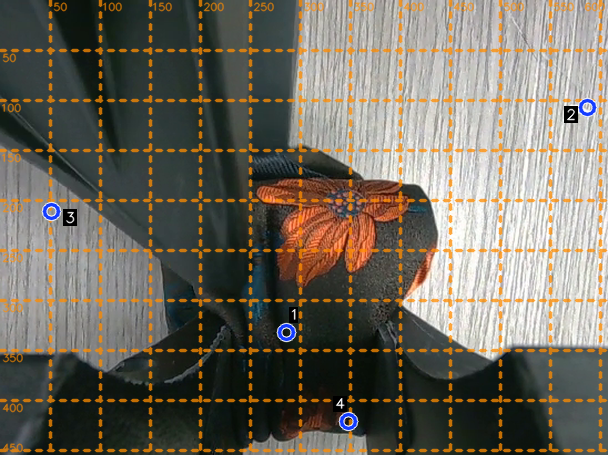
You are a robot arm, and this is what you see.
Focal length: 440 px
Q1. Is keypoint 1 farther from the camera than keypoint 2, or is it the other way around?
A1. Keypoint 2.

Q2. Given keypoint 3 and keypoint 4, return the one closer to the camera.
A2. Keypoint 4.

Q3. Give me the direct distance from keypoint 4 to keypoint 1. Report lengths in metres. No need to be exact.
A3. Approximately 0.03 m.

